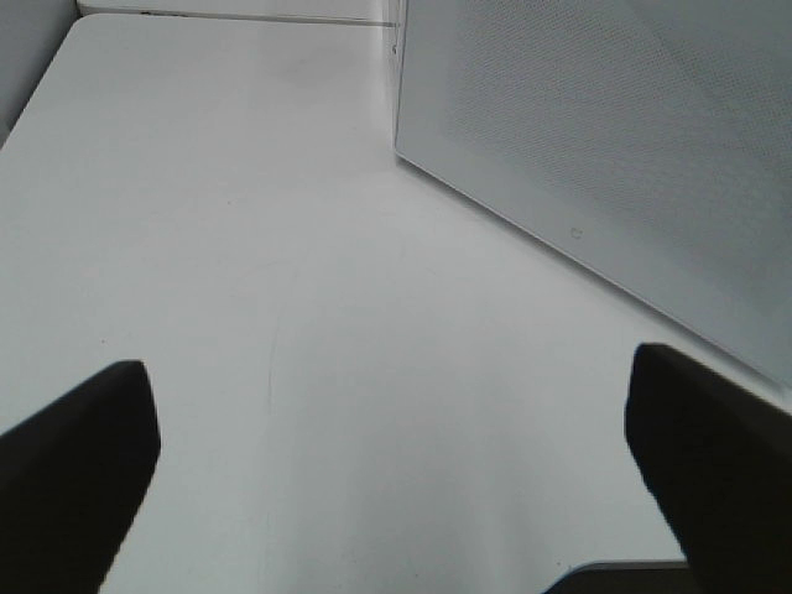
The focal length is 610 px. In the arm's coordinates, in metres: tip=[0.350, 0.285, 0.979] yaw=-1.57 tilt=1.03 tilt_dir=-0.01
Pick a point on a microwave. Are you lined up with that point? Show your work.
Microwave: at (616, 126)
Spot straight below the gripper: below the image
Error right in the image ≈ 0.136 m
Error up in the image ≈ 0.239 m
Image right, in the arm's axes = (cos(yaw), sin(yaw)) = (cos(-1.57), sin(-1.57)) = (0.001, -1.000)
Image up, in the arm's axes = (-sin(yaw), cos(yaw)) = (1.000, 0.001)
Move = error right × image right + error up × image up = 0.136 × (0.001, -1.000) + 0.239 × (1.000, 0.001) = (0.239, -0.136) m
New position = tip + move = (0.350, 0.285) + (0.239, -0.136) = (0.589, 0.149) m
Length of the move = √(0.239² + (-0.136)²) = 0.275 m
Lined up (within 0.02 m)? 0.275 ≥ 0.02, so no
